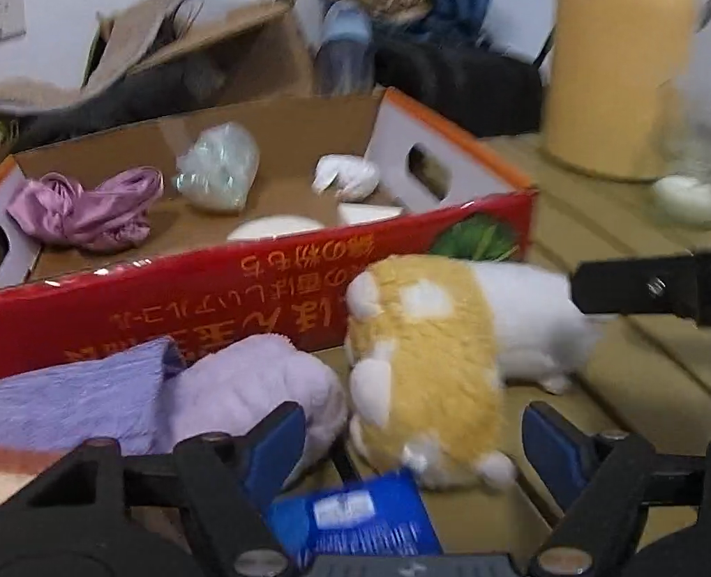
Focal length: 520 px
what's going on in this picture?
a gripper is reaching toward soft toys and a blue packet in front of an open red cardboard box with a few items inside.

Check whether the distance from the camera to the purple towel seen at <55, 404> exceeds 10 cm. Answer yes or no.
Yes

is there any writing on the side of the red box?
yes, there's japanese writing on its side.

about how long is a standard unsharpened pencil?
about 19 cm

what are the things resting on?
a tan, slatted surface

